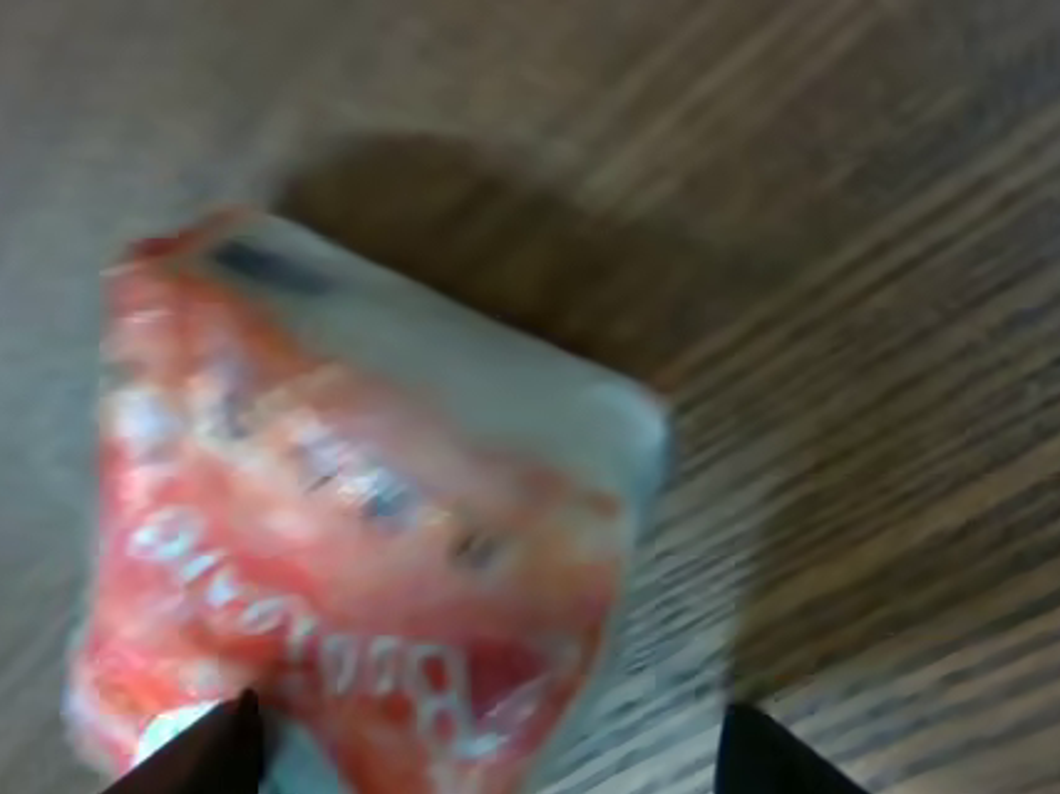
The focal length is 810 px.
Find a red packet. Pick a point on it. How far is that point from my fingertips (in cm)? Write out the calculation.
Where the fingertips would meet: pixel (487, 739), depth ≈ 9.5 cm
Red packet: pixel (376, 547), depth ≈ 7.4 cm
Ahead = object depth - fingertip depth = 7.4 - 9.5 = -2.1 cm
Right of the fingertips ≈ -1.0 cm
Down from the fingertips ≈ -2.5 cm
Distance = √(ahead² + right² + down²) = √((-2.1)² + (-1.0)² + (-2.5)²) = 3.4 cm
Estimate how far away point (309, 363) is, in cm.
7.3
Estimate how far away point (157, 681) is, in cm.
9.1
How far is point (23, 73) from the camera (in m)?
0.09
